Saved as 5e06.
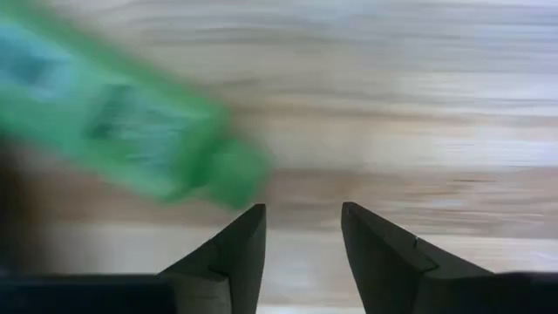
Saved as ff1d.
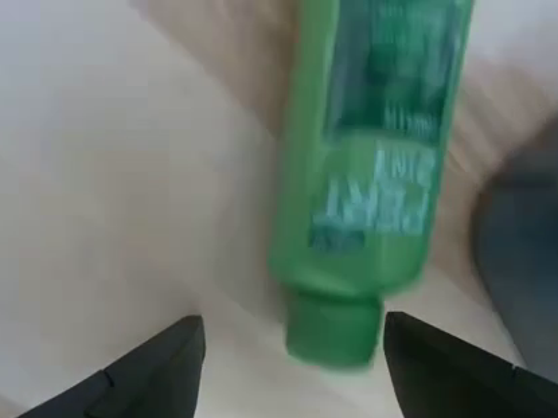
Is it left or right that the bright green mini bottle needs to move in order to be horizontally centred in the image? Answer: left
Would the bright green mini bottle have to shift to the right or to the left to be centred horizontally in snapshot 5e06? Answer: right
